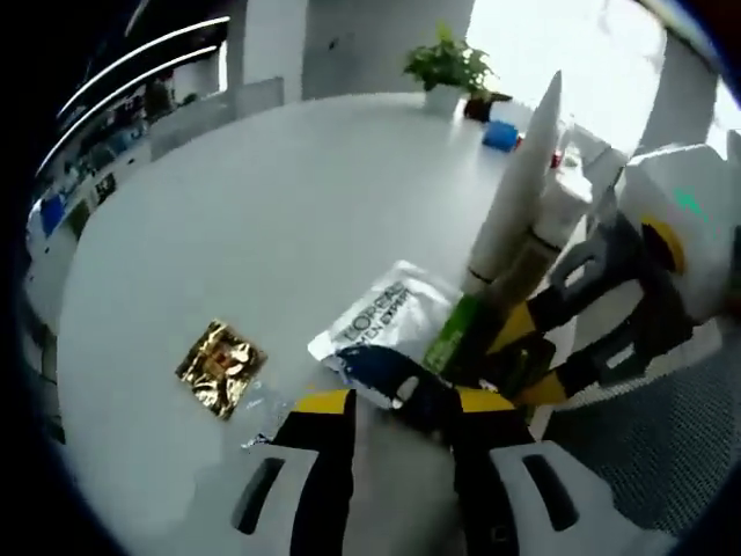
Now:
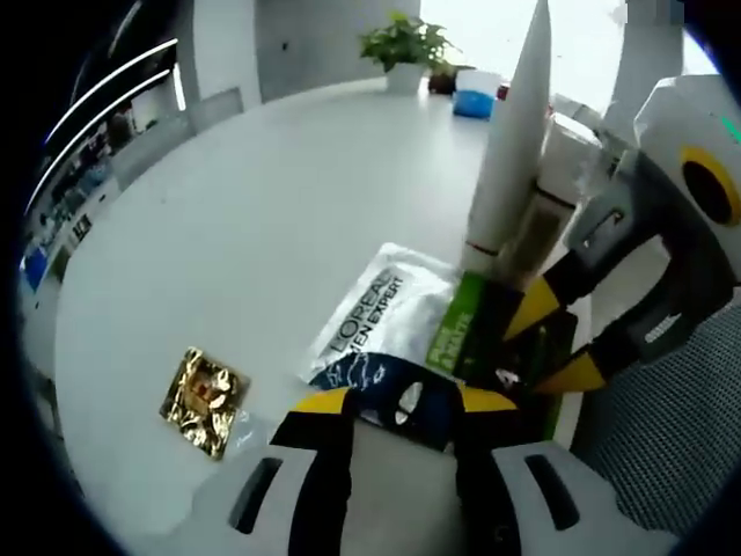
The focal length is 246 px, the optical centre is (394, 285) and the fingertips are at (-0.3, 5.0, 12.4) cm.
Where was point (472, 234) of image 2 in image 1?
[473, 263]
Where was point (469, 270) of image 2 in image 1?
[467, 293]
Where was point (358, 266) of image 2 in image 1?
[375, 275]
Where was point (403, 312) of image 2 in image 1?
[409, 319]
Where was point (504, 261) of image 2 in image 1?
[496, 289]
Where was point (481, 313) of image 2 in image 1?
[471, 330]
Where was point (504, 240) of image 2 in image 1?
[497, 272]
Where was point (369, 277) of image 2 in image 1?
[383, 286]
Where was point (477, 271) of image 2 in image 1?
[473, 294]
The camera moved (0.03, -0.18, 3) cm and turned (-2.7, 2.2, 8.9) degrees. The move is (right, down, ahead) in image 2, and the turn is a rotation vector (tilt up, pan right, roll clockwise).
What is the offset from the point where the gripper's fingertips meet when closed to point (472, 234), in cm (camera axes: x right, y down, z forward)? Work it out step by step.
In image 1: (473, 263)
Lens distortion: too large to triangulate
Estimated depth ≈ 14.7 cm
Right of the camera ≈ 4.9 cm
Down from the camera ≈ -3.2 cm
From the fingertips = (right, down, depth) - fingertips = (4.9, -3.2, 14.7) - (-0.3, 5.0, 12.4) = (5.2, -8.2, 2.3) cm
Between the fingers? no
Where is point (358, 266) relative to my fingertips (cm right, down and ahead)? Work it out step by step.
In image 1: (375, 275)
Lens distortion: small
With the camera's turn undone = (375, 275) rotated by (2.7, -2.2, -8.9) degrees = (363, 267)
Parallax in x = 363 - 358 = 5 px, too small to triangulate
Estimated depth ≈ 17.9 cm
Right of the camera = (x - centre x) * depth / focal length = (358 - 394) * 17.9 / 246 = -2.6 cm
Down from the camera = (y - centre y) * depth / focal length = (266 - 285) * 17.9 / 246 = -1.4 cm
From the fingertips = (right, down, depth) - fingertips = (-2.6, -1.4, 17.9) - (-0.3, 5.0, 12.4) = (-2.3, -6.4, 5.5) cm
Between the fingers? no
